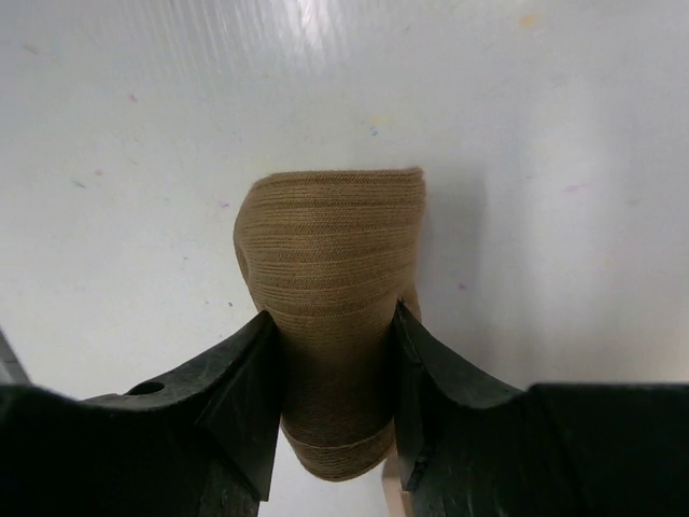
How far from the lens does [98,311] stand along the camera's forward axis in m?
0.23

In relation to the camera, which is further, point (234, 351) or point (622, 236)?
point (622, 236)

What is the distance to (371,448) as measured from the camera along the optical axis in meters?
0.12

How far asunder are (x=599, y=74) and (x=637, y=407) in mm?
132

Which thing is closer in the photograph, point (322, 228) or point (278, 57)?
point (322, 228)

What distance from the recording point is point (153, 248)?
205 millimetres

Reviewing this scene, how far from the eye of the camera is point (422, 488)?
0.07 m

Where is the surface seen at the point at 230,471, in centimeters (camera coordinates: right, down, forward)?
(-2.3, 4.0, 7.7)

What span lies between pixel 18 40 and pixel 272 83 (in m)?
0.12

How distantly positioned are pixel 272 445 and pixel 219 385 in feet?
0.15

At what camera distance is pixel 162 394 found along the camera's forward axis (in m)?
0.07

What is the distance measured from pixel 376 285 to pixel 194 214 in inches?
4.55

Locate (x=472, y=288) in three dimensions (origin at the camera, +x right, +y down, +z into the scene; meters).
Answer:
(0.048, 0.013, 0.173)

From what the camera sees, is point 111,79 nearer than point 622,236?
No

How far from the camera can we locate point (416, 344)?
10.2cm

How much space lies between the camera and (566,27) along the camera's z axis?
129mm

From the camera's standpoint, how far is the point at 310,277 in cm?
10.4

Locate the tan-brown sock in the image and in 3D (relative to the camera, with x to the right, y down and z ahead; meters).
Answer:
[328,248], at (-0.006, -0.002, 0.102)
